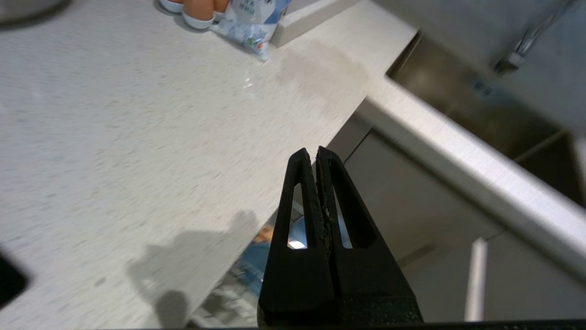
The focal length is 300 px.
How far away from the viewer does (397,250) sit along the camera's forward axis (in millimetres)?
706

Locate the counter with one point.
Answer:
[114, 137]

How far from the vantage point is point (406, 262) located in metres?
0.72

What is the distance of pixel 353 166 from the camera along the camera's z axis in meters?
0.63
